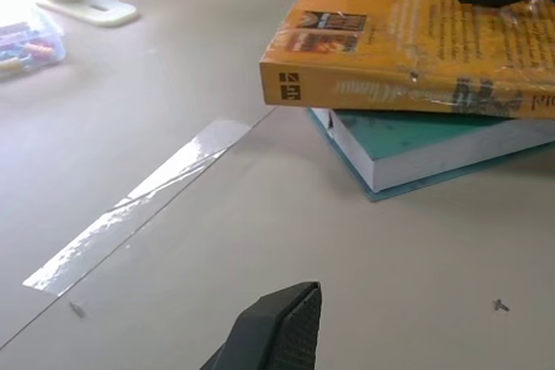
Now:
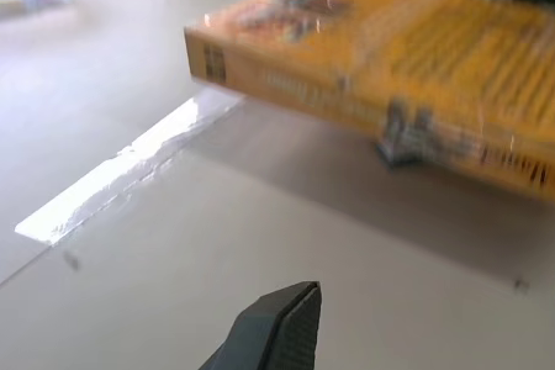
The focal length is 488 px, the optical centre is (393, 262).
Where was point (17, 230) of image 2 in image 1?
[26, 283]
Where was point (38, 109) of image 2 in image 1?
[41, 166]
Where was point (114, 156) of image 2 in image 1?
[114, 207]
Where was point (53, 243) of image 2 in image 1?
[60, 295]
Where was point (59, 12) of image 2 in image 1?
[56, 72]
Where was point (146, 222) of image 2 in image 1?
[148, 268]
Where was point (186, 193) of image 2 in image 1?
[185, 236]
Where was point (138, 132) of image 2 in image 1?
[137, 181]
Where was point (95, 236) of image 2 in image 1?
[100, 285]
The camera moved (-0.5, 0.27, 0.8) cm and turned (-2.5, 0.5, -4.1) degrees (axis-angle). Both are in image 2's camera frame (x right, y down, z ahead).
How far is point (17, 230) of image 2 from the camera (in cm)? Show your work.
Match in image 1: (26, 283)
Lens distortion: too large to triangulate
Depth: about 22.8 cm
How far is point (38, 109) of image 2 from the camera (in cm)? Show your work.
Match in image 1: (41, 166)
Lens distortion: too large to triangulate
Depth: about 29.0 cm
